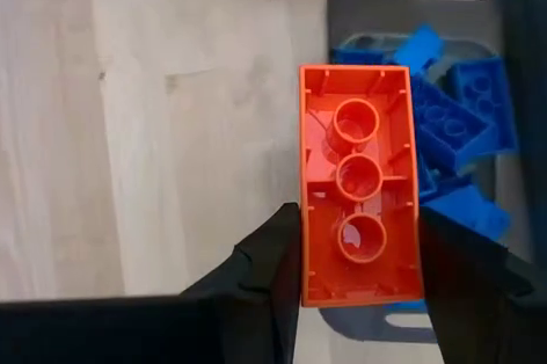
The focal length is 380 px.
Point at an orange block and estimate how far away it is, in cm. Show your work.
Location: (358, 159)
Edge pixels: (359, 67), (362, 304)
Span in the image = √((362 − 359)² + (304 − 67)²) = 237 px
Real span ≈ 6.4 cm
Distance from the camera = focal length × real span / span in the image = 380 × 6.4 / 237 = 10.3 cm
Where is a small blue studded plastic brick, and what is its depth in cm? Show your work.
Location: (454, 133)
Edge pixels: (422, 154), (458, 103)
Span in the image = √((458 − 422)² + (154 − 103)²) = 62 px
Real span ≈ 4.0 cm
Distance from the camera = focal length × real span / span in the image = 380 × 4.0 / 62 = 24.5 cm
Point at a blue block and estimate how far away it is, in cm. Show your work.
Location: (417, 55)
Edge pixels: (407, 41), (431, 64)
Span in the image = √((431 − 407)² + (64 − 41)²) = 33 px
Real span ≈ 2.2 cm
Distance from the camera = focal length × real span / span in the image = 380 × 2.2 / 33 = 25.3 cm
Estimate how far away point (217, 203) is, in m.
0.273
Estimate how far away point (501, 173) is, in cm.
27.2
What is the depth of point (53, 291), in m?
0.268
